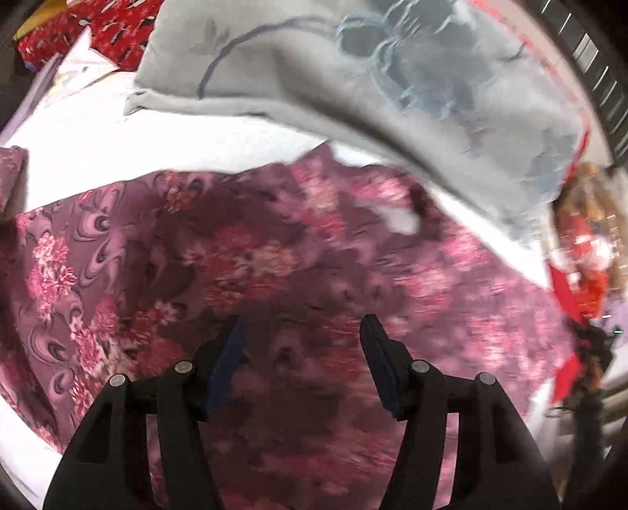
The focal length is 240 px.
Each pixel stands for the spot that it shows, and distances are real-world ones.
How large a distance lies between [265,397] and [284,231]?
0.096m

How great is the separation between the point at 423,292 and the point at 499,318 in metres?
0.103

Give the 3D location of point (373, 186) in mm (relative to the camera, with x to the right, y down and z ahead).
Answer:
(56, -58, 185)

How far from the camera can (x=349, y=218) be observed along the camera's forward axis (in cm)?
16.5

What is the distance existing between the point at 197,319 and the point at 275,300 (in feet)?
0.145

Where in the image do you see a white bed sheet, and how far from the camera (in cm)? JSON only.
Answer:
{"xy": [118, 153], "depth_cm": 15.5}

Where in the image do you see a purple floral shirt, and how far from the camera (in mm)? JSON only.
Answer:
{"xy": [243, 267], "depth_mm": 132}

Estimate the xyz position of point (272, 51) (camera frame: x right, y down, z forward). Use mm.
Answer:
(-27, -176, 151)

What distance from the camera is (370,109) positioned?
0.188m

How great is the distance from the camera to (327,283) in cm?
14.5

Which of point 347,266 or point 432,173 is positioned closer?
point 347,266

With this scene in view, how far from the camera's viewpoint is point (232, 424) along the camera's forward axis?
3.79 inches

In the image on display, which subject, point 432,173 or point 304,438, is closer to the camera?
point 304,438

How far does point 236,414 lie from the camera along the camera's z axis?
99mm

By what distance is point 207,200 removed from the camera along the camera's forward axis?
0.139 metres

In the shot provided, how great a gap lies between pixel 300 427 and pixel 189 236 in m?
0.125

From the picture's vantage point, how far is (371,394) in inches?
5.05

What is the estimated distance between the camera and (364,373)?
0.431 feet

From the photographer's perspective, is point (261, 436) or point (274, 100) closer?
point (261, 436)

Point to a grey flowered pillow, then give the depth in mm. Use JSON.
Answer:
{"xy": [373, 67], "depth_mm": 160}
